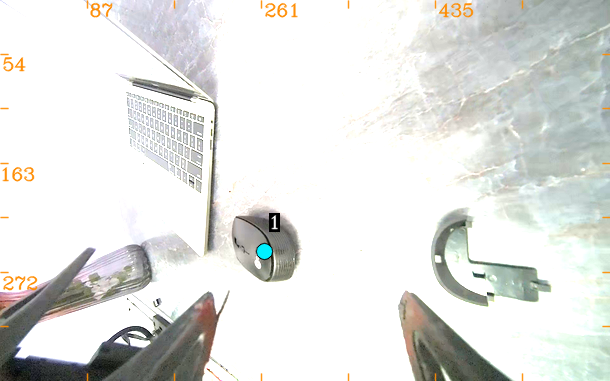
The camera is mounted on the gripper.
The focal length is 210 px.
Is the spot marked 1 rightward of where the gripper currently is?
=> No
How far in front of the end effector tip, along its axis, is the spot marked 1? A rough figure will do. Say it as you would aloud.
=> Ten centimetres
